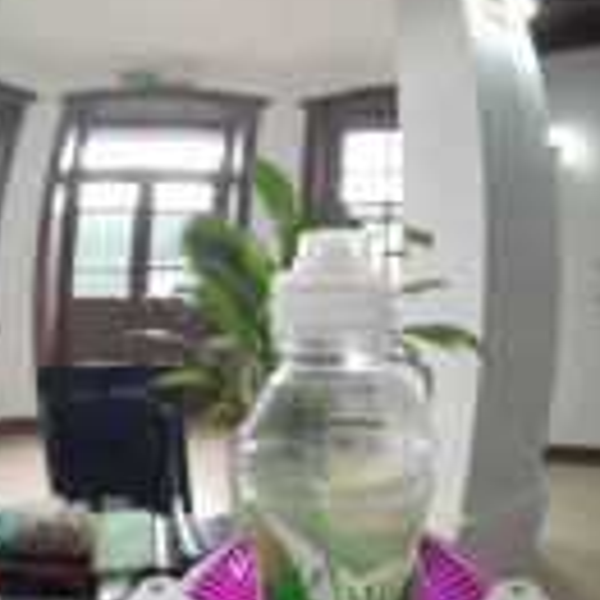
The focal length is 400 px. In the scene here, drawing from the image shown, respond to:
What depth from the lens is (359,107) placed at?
3.330m

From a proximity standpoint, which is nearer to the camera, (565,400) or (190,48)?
(565,400)

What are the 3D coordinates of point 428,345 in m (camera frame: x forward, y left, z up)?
(1.266, -0.421, -0.143)

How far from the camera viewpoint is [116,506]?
81.7cm

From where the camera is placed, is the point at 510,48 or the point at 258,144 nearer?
the point at 510,48

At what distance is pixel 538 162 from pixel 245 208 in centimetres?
278.9

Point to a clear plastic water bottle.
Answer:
(336, 496)

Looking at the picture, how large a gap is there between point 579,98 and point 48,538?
13.120 ft

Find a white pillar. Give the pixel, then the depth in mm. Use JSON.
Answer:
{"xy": [496, 245], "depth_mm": 1066}

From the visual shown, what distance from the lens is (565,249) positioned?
2540mm

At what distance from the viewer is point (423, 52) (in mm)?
1349

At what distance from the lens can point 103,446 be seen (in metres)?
0.851

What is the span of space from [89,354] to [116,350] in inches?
10.95

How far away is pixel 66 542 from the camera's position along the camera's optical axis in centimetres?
39.2

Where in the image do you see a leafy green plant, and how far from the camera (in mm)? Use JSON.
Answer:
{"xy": [240, 300], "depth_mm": 508}

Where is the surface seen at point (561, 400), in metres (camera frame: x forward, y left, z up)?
(2.466, -1.952, -0.689)

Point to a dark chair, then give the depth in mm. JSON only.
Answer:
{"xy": [112, 428], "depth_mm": 861}

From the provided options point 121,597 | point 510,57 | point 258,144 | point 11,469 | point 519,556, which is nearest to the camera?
point 121,597

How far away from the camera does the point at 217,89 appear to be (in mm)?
3325

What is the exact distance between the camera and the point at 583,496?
5.714ft

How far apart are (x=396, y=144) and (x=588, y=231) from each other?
180.4 centimetres
